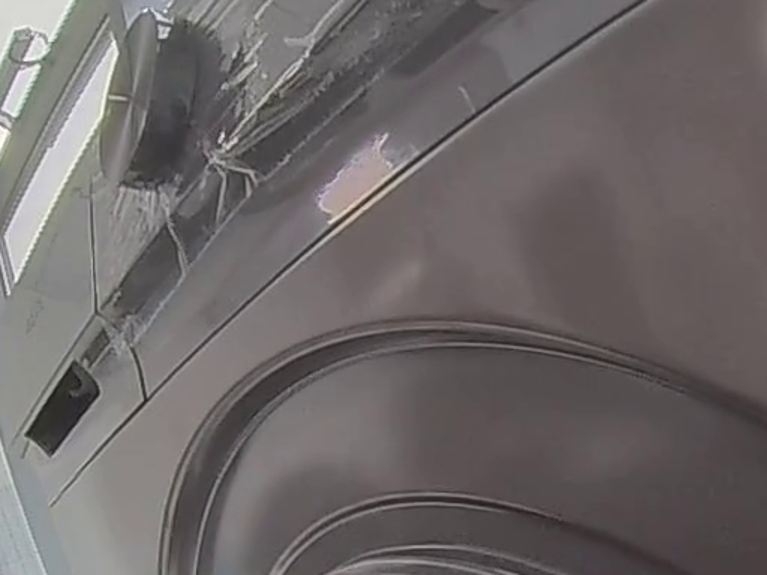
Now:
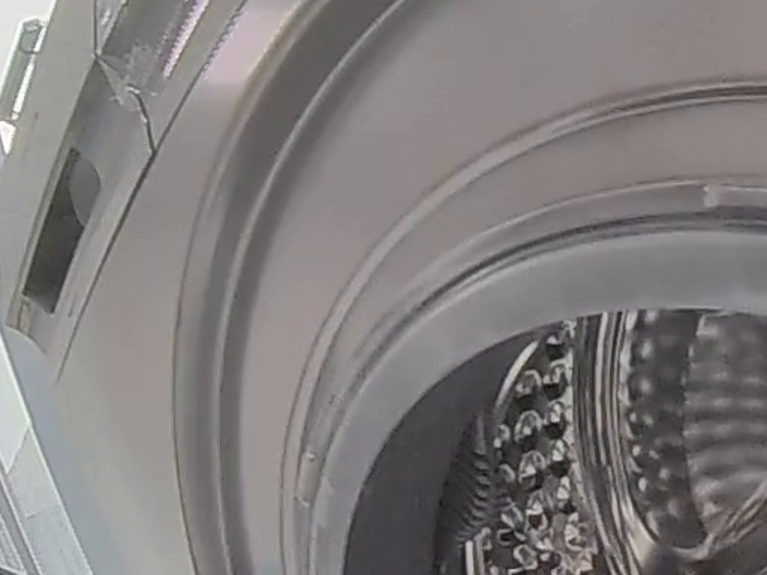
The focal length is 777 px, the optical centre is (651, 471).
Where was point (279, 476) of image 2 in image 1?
out of view
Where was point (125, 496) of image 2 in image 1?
out of view
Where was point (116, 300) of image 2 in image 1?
[110, 479]
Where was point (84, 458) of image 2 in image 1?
[75, 573]
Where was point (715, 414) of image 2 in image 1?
hidden
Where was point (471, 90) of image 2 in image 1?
[378, 455]
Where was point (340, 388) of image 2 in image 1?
out of view
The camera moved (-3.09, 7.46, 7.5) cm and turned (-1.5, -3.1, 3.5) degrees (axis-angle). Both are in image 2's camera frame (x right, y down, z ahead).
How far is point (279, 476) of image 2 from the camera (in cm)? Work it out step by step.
Match in image 1: out of view, so can't triangulate
Depth ~ 24.4 cm
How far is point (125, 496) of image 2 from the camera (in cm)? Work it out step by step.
Match in image 1: out of view, so can't triangulate
Depth ~ 31.4 cm
